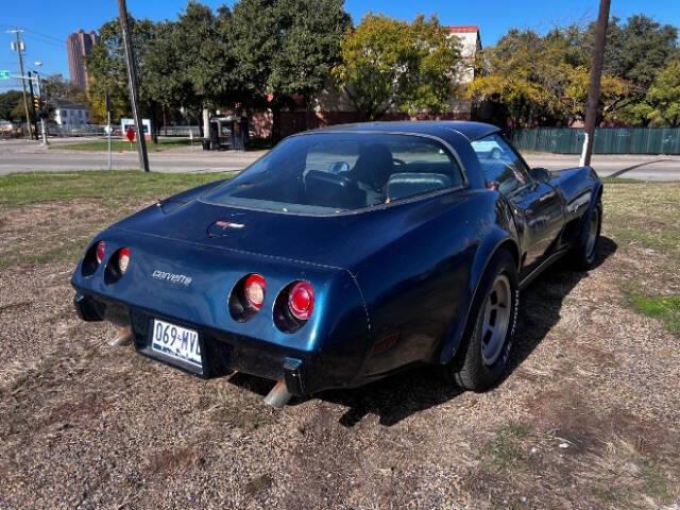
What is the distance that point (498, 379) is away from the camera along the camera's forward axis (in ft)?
10.0

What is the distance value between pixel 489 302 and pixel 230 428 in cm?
145

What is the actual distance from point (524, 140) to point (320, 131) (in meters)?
30.4

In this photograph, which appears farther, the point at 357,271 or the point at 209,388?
the point at 209,388

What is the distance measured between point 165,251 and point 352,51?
26.8 m

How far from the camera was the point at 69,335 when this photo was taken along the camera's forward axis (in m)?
3.66

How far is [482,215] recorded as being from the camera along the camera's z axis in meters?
2.84

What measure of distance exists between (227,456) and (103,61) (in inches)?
1796

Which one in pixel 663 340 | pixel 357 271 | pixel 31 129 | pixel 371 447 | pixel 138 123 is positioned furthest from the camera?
pixel 31 129

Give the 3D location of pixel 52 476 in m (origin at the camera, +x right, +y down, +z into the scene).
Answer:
(-1.17, 0.90, 2.27)

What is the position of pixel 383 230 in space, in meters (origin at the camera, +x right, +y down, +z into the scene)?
(0.18, -0.11, 2.35)

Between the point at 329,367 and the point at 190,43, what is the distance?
3133 centimetres

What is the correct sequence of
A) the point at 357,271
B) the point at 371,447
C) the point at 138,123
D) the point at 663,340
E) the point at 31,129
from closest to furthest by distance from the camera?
the point at 357,271 → the point at 371,447 → the point at 663,340 → the point at 138,123 → the point at 31,129

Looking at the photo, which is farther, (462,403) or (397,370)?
(462,403)

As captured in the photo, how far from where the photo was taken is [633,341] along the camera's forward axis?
3.58 m

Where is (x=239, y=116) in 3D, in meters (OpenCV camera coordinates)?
(-5.83, -8.06, 32.41)

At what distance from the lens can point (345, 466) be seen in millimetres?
2330

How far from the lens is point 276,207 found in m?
2.72

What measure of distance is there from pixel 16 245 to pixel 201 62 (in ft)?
81.6

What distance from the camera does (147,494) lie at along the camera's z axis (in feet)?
7.11

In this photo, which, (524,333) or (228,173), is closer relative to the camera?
(524,333)

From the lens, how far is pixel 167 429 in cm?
260

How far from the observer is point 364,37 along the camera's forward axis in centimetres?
2678
